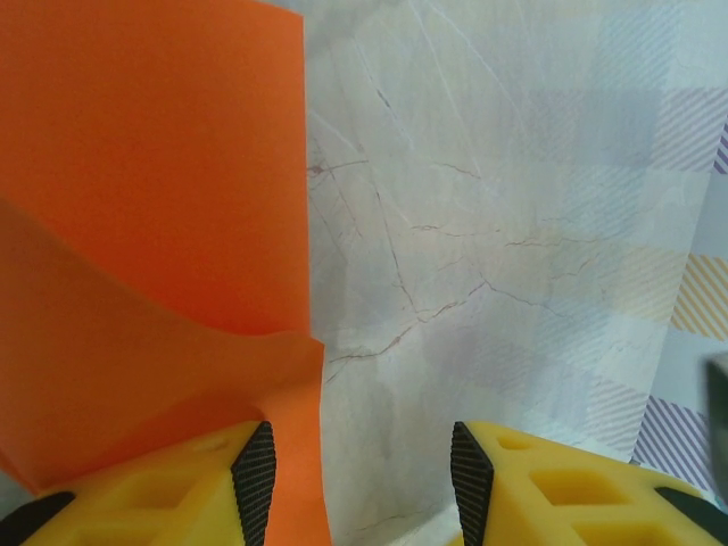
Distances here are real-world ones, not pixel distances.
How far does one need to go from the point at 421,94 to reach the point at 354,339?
0.061 m

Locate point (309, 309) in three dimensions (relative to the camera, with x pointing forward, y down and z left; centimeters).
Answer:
(9.7, 0.8, 1.0)

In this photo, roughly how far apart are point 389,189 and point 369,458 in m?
0.075

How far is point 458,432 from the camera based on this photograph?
3.39 inches

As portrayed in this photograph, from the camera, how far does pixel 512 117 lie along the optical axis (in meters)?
0.138

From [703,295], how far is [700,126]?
0.225m

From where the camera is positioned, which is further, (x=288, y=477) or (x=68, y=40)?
(x=288, y=477)

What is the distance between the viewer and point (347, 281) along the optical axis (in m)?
0.103

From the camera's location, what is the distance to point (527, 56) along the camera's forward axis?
0.444ft

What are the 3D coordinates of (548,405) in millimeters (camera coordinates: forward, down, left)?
(231, 68, -100)

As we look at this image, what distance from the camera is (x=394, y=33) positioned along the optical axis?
0.095m

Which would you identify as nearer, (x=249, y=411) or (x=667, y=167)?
(x=249, y=411)

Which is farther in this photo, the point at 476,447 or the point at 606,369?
the point at 606,369

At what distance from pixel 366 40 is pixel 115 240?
0.062m

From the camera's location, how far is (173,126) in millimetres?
67

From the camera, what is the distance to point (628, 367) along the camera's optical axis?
358 mm

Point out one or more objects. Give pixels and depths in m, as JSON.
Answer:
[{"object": "wide orange wing", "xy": [149, 228], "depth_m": 0.069}]

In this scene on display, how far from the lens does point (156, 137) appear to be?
0.217ft
